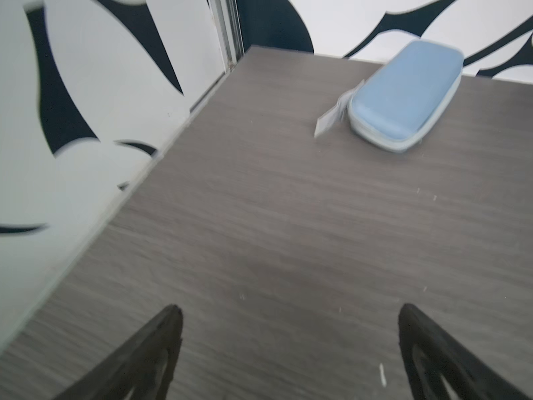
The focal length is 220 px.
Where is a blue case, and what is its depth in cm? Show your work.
Location: (398, 104)
Endpoints: (380, 68), (438, 118)
Span in pixels = √((438 − 380)² + (118 − 68)²) = 77 px
True span ≈ 8.4 cm
Depth = focal length × true span / span in pixels = 220 × 8.4 / 77 = 24.0 cm
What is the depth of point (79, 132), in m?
0.227
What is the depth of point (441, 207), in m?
0.204
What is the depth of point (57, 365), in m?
0.147
